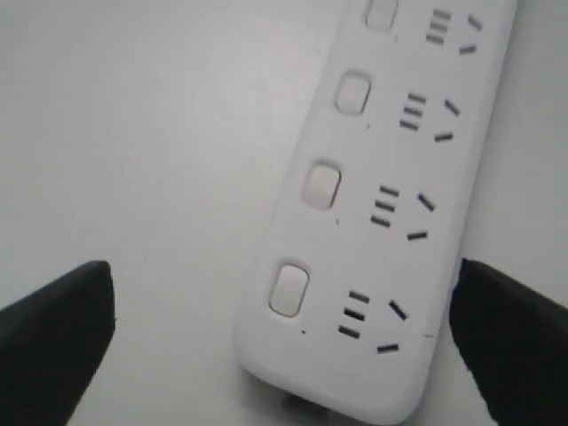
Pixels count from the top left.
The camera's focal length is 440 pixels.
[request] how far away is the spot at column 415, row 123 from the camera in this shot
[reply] 18.7 centimeters
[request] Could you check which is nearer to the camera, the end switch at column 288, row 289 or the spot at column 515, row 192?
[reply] the end switch at column 288, row 289
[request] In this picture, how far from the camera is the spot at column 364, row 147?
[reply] 18.5 centimeters
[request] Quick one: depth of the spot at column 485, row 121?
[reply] 18.7 centimeters
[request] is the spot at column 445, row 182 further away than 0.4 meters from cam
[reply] no
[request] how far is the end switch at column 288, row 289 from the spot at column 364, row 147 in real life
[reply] 6.7 centimeters
